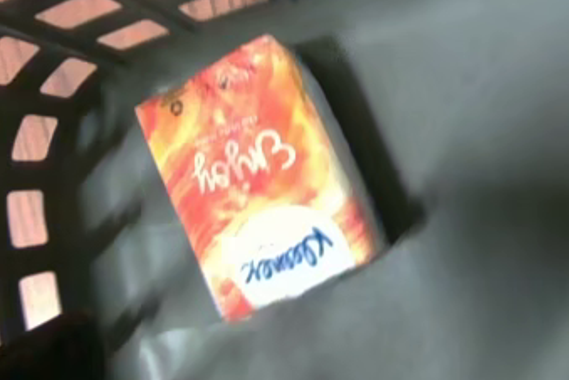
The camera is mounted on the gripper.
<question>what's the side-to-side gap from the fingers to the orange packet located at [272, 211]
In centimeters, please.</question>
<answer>left: 2.4</answer>
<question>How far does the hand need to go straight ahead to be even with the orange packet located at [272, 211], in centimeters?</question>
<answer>6.0</answer>
